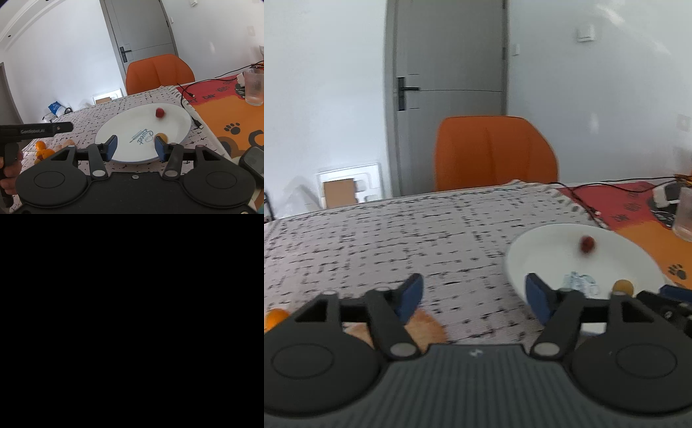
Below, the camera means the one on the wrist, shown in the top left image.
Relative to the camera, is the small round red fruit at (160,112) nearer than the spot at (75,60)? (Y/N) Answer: Y
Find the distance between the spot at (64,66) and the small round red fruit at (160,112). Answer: roughly 76.7 inches
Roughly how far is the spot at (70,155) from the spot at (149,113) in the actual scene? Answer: They're about 10.6 inches apart.
